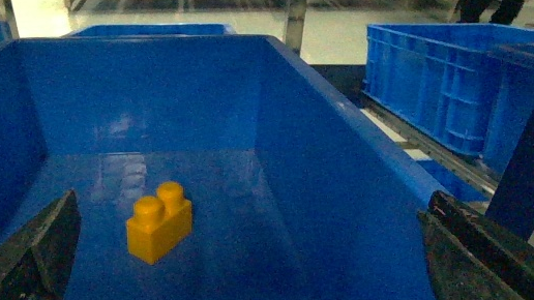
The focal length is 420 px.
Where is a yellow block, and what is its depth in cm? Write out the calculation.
Location: (158, 221)
Edges: (127, 249), (185, 197)
Size in the image = sqrt((185 - 127)**2 + (249 - 197)**2) = 78 px
Actual size ~ 7.4 cm
Depth = focal length * actual size / size in the image = 420 * 7.4 / 78 = 39.8 cm
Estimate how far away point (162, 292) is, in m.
0.367
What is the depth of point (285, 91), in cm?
45.3
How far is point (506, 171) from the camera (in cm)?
27.8
